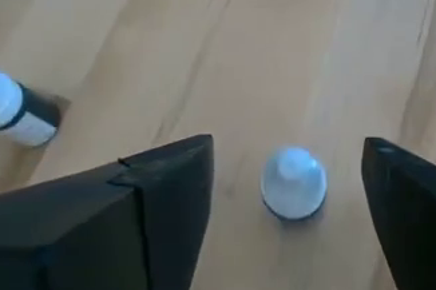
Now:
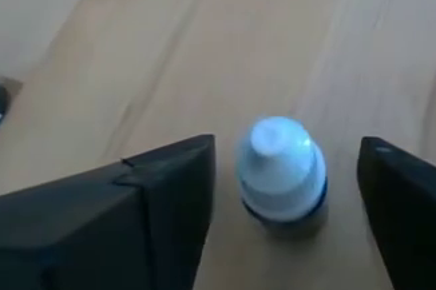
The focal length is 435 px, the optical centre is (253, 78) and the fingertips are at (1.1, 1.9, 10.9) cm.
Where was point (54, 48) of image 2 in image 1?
[94, 70]
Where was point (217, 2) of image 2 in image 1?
[232, 29]
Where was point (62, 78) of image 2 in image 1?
[103, 96]
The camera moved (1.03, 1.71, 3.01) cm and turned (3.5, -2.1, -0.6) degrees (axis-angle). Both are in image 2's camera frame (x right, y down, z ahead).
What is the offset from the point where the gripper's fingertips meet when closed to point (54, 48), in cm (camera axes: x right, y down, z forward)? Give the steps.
Same point in image 1: (94, 70)
Lens distortion: small
Without the rotation = (94, 70) rotated by (-3.5, 2.1, 0.6) degrees = (112, 95)
Shift in x = 112 - 54 = 58 px
Pixels from centre = 112 - 253 = -141 px
Depth = (focal length * move right - pixels from centre * move ahead) / shift = (435 * 1.03 - (-141) * 3.01) / 58 = (448.05 - (-424.41)) / 58 = 872.46 / 58 = 15.0 cm
Right of the camera = (x - centre x) * depth / focal length = (54 - 253) * 15.0 / 435 = -6.9 cm
Down from the camera = (y - centre y) * depth / focal length = (48 - 78) * 15.0 / 435 = -1.0 cm
From the fingertips = (right, down, depth) - fingertips = (-6.9, -1.0, 15.0) - (1.1, 1.9, 10.9) = (-8.0, -2.9, 4.1) cm
Between the fingers? no
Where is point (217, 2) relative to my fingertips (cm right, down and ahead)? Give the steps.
Same point in image 1: (232, 29)
Lens distortion: small
Without the rotation = (232, 29) rotated by (-3.5, 2.1, 0.6) degrees = (248, 56)
Shift in y = 56 - 2 = 54 px
Pixels from centre = 56 - 78 = -22 px
Depth = (focal length * move down - pixels from centre * move ahead) / shift = (435 * 1.71 - (-22) * 3.01) / 54 = (743.85 - (-66.22)) / 54 = 810.07 / 54 = 15.0 cm
Right of the camera = (x - centre x) * depth / focal length = (217 - 253) * 15.0 / 435 = -1.2 cm
Down from the camera = (y - centre y) * depth / focal length = (2 - 78) * 15.0 / 435 = -2.6 cm
From the fingertips = (right, down, depth) - fingertips = (-1.2, -2.6, 15.0) - (1.1, 1.9, 10.9) = (-2.3, -4.5, 4.1) cm
Between the fingers? no
